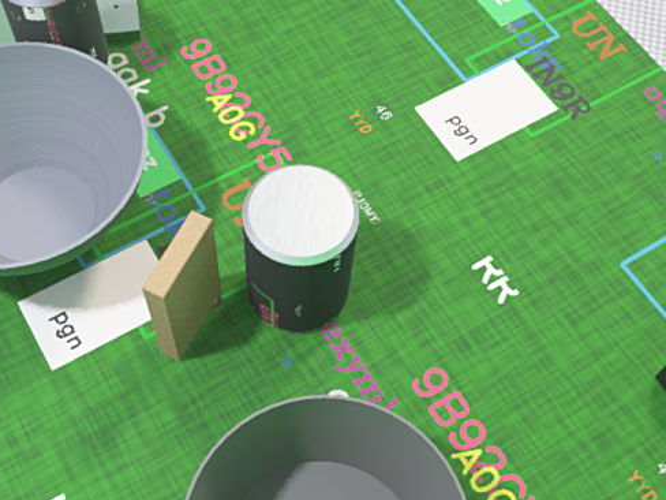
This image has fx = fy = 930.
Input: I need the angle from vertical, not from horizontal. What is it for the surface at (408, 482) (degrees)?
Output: 11 deg
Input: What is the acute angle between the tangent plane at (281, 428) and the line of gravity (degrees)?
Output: 9 deg
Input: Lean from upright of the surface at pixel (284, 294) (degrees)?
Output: 0 deg
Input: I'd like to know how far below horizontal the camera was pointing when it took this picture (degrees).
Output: 61 deg
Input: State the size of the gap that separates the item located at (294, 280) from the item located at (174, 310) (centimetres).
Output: 1.9cm
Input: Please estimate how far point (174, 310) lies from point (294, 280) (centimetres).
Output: 7.9cm
